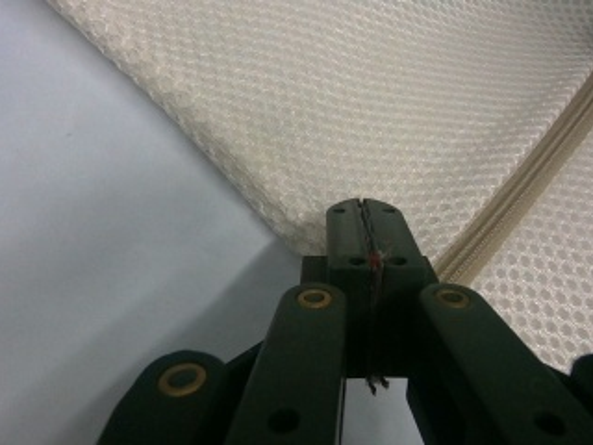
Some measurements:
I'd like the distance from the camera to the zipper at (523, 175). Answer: Depth: 12.7 cm.
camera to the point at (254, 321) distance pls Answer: 10.4 cm.
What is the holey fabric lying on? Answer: A plain, pale surface
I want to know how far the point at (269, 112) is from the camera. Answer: 12.2 cm, roughly.
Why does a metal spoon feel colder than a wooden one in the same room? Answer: Metal conducts heat away from your hand faster than wood does, so it feels colder.
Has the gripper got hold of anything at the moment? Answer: It doesn't seem to be holding anything, though its closed tips are right over the edge of the mesh fabric.
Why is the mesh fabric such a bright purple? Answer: The mesh fabric isn't purple; it's a creamy off-white.
